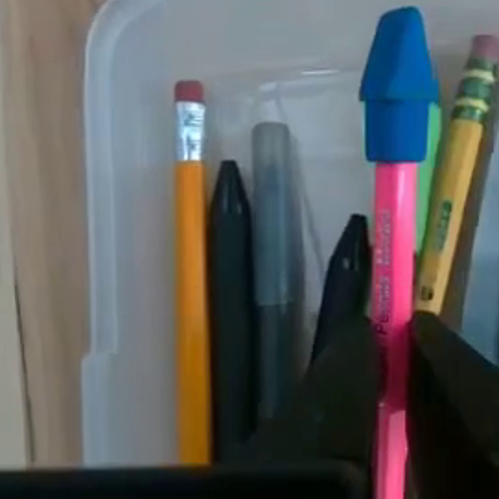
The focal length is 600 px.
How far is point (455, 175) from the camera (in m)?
0.128
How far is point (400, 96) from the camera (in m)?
0.087
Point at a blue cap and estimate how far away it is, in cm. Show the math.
Pixel: (400, 87)
Edges: (398, 10), (398, 161)
Size in the image = 161 - 10 = 151 px
True size ≈ 2.3 cm
Depth = focal length × true size / size in the image = 600 × 2.3 / 151 = 9.1 cm
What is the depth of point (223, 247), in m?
0.131
